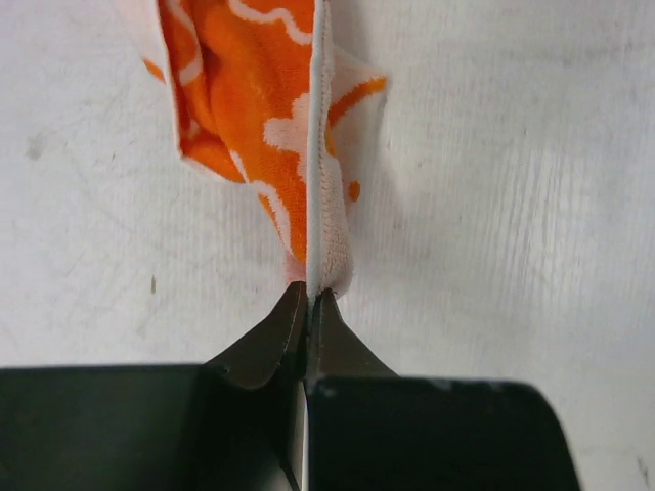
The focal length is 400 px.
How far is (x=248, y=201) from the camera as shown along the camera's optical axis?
0.248 m

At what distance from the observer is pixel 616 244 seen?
203 mm

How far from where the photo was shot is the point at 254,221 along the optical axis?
0.250 metres

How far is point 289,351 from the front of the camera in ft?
0.281

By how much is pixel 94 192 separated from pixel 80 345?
11.9 cm

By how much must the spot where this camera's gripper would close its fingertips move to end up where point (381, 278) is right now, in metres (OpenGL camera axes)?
(0.038, 0.000, -0.087)

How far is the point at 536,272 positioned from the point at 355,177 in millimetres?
111

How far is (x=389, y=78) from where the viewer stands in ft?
0.708

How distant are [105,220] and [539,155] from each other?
10.78 inches

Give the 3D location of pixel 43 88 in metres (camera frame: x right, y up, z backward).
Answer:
(-0.193, 0.111, -0.272)

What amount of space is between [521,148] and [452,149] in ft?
0.112

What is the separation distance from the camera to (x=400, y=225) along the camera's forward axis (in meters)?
0.228

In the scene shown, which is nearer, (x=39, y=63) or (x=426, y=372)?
(x=426, y=372)

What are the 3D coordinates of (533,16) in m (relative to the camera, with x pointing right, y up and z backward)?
(0.102, 0.114, -0.194)

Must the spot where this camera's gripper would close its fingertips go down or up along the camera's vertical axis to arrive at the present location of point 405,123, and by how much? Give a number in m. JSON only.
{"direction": "up", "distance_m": 0.086}

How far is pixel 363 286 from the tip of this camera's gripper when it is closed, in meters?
0.095

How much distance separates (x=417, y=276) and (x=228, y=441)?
197mm

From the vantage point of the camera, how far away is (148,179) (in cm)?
26.3

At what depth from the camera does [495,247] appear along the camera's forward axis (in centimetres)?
21.8

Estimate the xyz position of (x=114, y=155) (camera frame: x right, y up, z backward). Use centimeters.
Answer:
(-14.1, 6.3, -26.7)

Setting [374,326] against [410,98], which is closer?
[410,98]

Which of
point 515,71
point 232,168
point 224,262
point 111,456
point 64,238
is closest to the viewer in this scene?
point 111,456

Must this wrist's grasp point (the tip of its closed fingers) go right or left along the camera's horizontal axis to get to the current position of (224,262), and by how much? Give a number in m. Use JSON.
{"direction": "left", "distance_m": 0.060}

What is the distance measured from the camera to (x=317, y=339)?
94mm

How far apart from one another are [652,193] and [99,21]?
331 millimetres

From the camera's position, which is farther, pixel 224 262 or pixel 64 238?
pixel 64 238

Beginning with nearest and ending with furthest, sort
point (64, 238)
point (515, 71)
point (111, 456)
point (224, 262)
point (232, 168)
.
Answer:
point (111, 456), point (515, 71), point (232, 168), point (224, 262), point (64, 238)
